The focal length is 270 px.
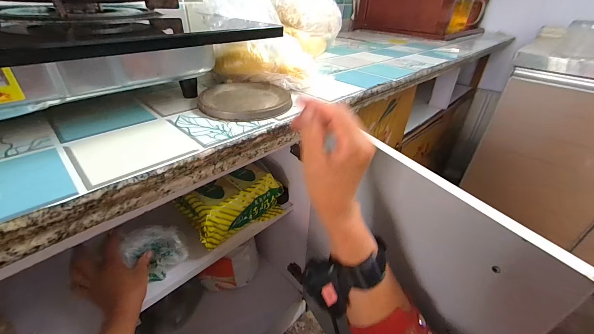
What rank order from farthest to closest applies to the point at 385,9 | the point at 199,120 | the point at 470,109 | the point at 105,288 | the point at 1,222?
the point at 470,109, the point at 385,9, the point at 105,288, the point at 199,120, the point at 1,222

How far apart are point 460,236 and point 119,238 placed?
0.500m

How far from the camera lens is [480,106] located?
1.366 meters

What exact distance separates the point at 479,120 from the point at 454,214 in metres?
1.375

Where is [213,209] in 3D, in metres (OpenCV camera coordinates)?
(-0.153, 0.077, 0.488)

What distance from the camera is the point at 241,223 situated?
55.2 centimetres

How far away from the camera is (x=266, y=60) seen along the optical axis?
40.8 centimetres

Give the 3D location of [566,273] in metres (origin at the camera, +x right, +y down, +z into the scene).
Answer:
(0.223, 0.088, 0.221)

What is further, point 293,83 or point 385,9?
point 385,9

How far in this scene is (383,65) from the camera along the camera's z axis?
0.607m

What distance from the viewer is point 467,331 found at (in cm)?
31.6

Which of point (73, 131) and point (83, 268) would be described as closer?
point (73, 131)

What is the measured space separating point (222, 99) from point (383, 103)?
0.409m

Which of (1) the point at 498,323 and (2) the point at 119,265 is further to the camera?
(2) the point at 119,265

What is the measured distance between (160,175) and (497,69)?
1.512 metres

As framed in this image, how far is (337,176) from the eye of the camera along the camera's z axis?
248 mm

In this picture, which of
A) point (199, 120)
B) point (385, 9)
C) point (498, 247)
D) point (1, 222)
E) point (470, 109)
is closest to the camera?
point (1, 222)

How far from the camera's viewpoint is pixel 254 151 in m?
0.318

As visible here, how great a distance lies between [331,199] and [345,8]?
113.3 cm

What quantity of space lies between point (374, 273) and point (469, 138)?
1.496 m

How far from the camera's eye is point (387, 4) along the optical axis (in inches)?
43.10

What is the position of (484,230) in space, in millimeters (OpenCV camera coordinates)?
(192, 65, 274)

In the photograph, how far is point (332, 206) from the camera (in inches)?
10.52
